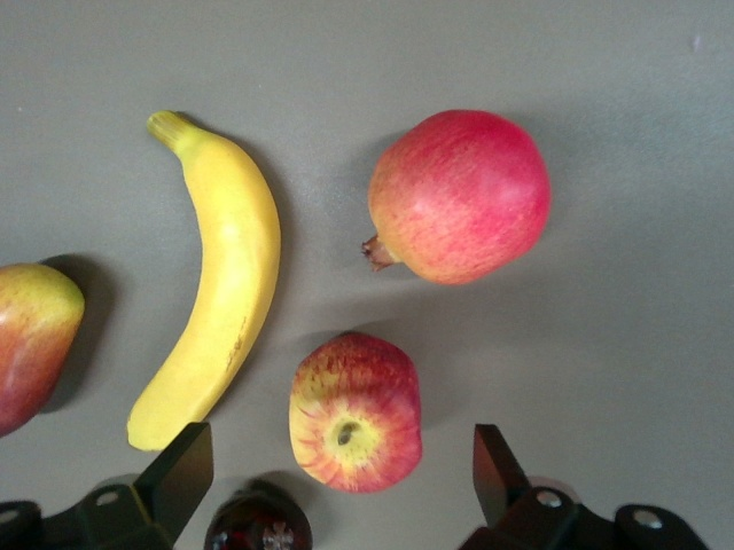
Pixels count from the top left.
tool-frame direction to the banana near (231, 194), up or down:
up
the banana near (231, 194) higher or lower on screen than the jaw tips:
higher
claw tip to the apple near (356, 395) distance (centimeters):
3.5
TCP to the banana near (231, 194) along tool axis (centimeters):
5.7
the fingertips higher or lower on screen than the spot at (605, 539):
higher
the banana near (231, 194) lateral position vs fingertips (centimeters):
left by 5.7
